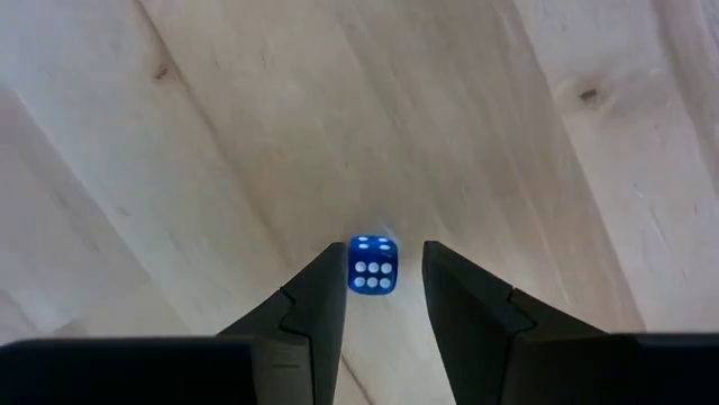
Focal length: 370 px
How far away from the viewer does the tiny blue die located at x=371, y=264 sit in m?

0.108m

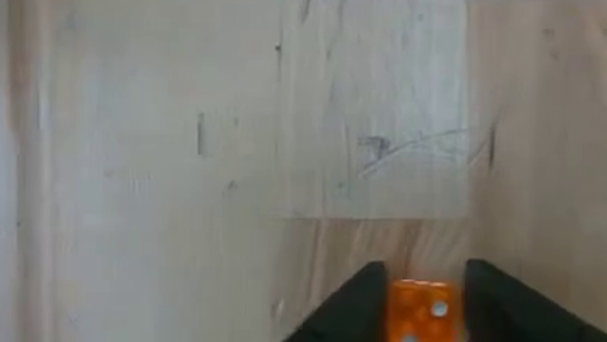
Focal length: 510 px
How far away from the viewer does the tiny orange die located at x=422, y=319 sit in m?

0.099m

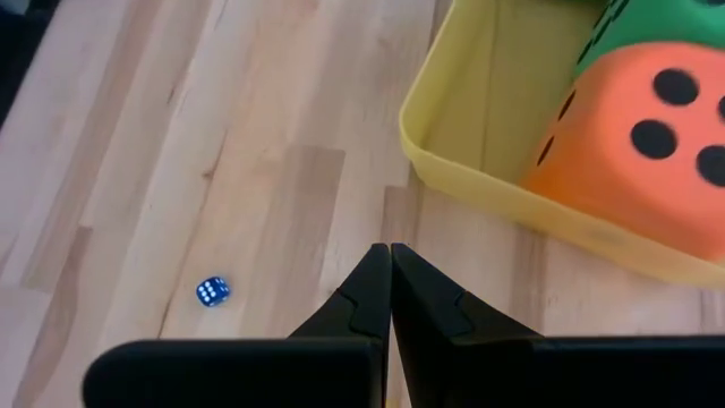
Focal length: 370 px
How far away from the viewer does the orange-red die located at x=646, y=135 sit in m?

0.146m

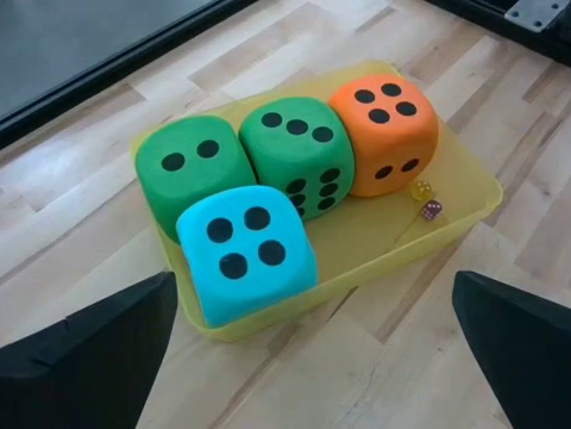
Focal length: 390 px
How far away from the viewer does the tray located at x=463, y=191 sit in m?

0.366m

